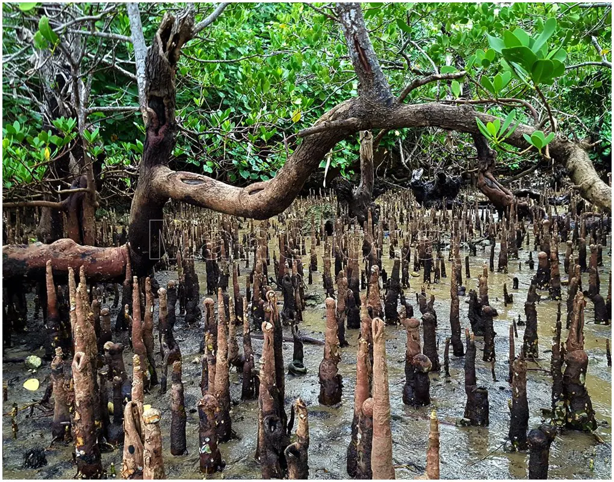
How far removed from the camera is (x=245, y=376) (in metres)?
2.78

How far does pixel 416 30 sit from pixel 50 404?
542 cm

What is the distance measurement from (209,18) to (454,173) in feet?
29.4

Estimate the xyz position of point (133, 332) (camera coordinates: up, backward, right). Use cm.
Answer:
(-58, -296, -110)

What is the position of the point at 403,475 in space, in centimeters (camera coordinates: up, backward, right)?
(-107, -213, 44)

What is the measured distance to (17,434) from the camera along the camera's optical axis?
2.50 meters

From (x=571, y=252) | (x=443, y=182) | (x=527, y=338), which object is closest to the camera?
(x=527, y=338)

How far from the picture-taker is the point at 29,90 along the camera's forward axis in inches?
181

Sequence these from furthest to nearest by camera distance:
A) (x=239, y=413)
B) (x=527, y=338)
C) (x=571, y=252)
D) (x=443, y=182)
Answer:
(x=443, y=182) → (x=571, y=252) → (x=527, y=338) → (x=239, y=413)

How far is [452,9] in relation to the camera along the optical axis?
4332mm

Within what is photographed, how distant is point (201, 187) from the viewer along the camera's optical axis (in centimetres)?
386

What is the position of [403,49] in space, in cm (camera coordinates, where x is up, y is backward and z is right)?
(160, -392, 80)

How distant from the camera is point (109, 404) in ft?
8.79

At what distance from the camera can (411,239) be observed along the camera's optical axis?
251 inches

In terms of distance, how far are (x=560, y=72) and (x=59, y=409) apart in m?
2.76

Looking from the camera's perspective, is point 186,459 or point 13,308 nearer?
point 186,459

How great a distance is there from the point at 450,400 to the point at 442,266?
9.53 feet

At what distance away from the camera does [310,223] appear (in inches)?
337

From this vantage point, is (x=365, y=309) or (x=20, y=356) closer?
(x=365, y=309)

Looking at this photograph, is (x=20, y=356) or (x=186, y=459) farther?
(x=20, y=356)

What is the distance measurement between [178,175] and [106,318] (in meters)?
1.39

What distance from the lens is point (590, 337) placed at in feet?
11.5

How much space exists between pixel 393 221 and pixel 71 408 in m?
5.68
